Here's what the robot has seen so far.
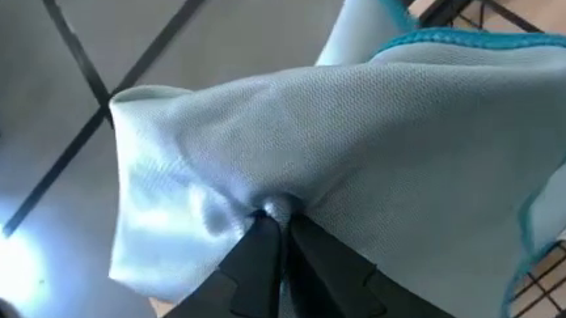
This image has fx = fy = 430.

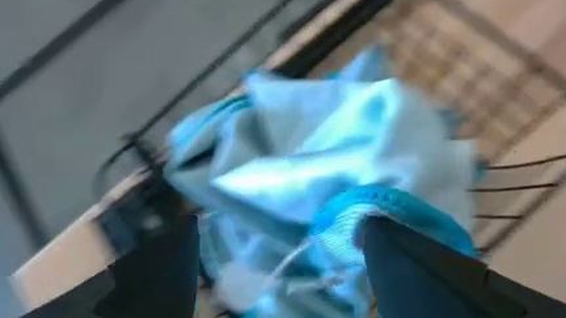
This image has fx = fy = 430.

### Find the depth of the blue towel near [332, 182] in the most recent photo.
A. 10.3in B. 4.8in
A.

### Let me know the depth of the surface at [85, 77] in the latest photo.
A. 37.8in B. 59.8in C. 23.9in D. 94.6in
B.

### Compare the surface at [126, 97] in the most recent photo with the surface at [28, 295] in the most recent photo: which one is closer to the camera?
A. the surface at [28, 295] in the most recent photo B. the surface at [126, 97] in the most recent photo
A.

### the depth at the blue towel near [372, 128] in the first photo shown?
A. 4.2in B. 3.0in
A.

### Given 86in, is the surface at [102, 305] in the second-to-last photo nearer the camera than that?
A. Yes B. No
A.

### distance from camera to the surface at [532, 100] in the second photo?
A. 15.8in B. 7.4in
A.

